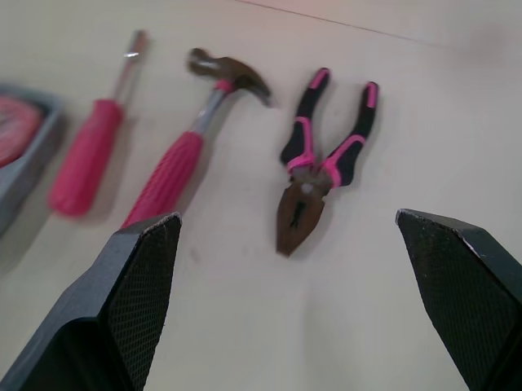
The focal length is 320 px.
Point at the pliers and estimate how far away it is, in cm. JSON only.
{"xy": [312, 179], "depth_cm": 19.6}
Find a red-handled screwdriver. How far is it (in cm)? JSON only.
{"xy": [73, 191], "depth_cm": 18.3}
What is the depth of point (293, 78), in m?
0.251
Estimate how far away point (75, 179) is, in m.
0.186
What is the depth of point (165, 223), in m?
0.090
